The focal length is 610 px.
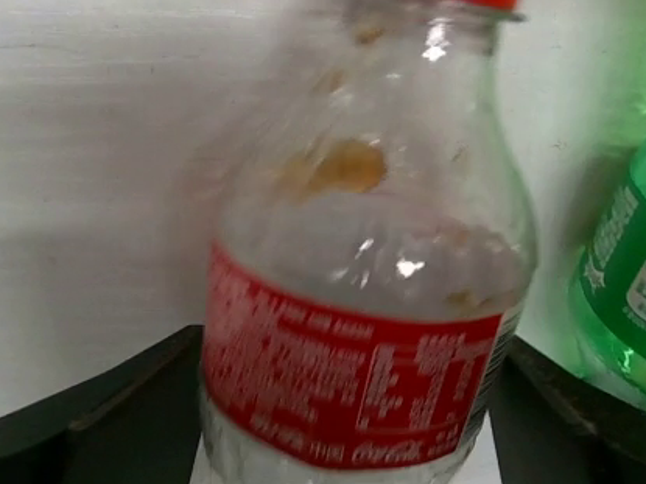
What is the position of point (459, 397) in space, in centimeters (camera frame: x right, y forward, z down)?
(2.6, 11.2, 2.9)

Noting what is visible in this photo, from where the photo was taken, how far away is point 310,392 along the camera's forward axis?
107 millimetres

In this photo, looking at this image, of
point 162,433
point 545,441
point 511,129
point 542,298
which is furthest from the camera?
point 542,298

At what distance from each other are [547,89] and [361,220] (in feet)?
0.223

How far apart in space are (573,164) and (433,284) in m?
0.072

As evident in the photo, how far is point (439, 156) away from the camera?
4.50 inches

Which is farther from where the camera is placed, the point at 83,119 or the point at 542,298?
the point at 542,298

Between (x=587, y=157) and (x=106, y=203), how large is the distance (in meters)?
0.116

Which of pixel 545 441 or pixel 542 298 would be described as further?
pixel 542 298

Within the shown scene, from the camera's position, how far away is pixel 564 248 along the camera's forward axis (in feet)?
0.535

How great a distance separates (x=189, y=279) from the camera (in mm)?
148

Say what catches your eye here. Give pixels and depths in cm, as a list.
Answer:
- red-labelled bottle (357, 361): 10.4 cm

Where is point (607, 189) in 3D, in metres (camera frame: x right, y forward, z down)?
(0.075, 0.157, -0.014)

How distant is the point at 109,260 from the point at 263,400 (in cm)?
5.4

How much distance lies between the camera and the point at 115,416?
0.098m

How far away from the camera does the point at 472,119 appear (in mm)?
135

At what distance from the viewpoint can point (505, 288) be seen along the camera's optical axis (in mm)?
112

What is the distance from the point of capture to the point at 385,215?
10.4 centimetres
